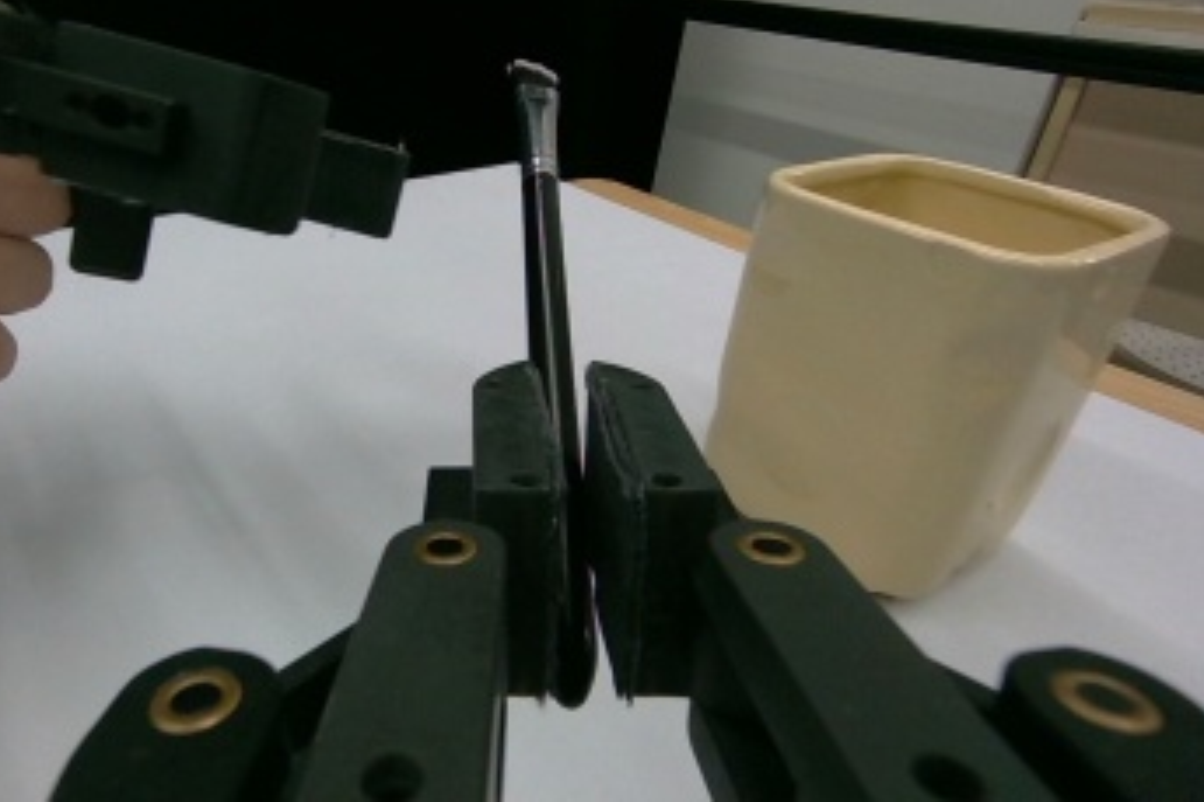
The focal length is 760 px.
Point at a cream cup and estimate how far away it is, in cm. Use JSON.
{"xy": [925, 365], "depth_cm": 18.1}
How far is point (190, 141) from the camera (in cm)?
11.1
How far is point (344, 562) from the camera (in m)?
0.23
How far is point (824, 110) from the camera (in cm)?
144.2
